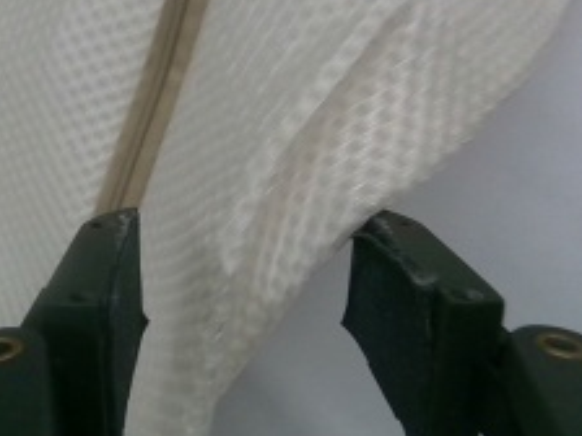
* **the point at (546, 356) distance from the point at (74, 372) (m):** 0.06
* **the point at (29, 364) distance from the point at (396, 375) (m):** 0.05
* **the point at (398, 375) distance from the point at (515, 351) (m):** 0.02
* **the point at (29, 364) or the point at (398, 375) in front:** point at (29, 364)
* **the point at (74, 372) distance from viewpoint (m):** 0.07
